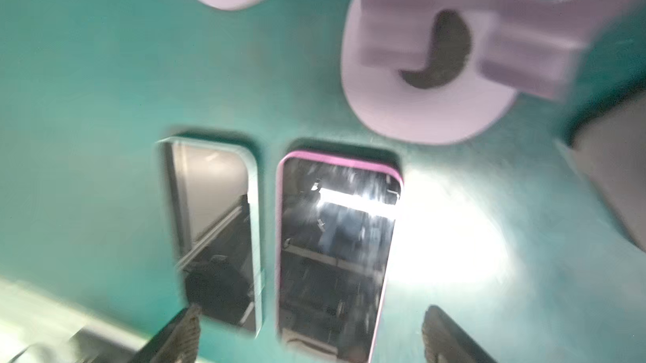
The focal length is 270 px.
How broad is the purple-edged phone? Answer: Probably around 7.2 centimeters.
